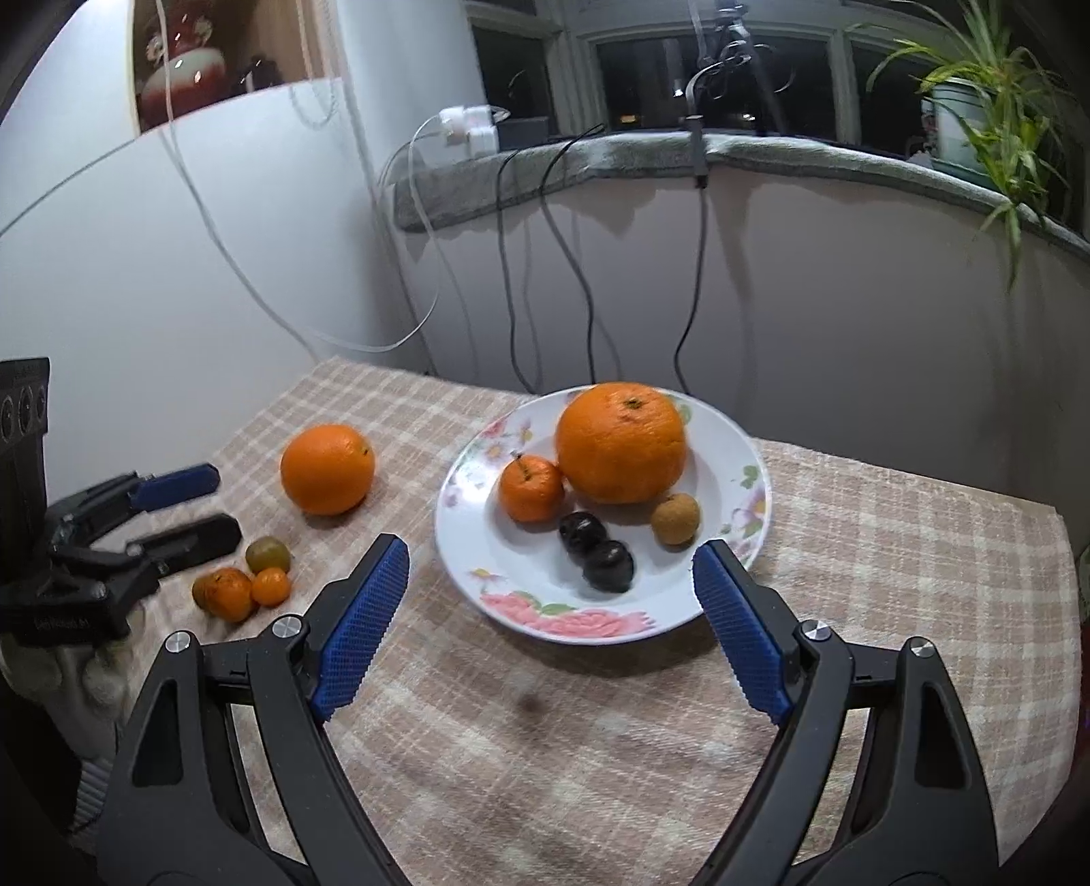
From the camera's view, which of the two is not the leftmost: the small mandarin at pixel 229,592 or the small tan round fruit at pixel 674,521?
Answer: the small tan round fruit
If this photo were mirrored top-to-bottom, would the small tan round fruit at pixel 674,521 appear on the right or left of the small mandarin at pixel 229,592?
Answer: right
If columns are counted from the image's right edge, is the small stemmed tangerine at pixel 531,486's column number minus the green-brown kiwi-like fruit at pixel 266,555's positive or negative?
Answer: negative
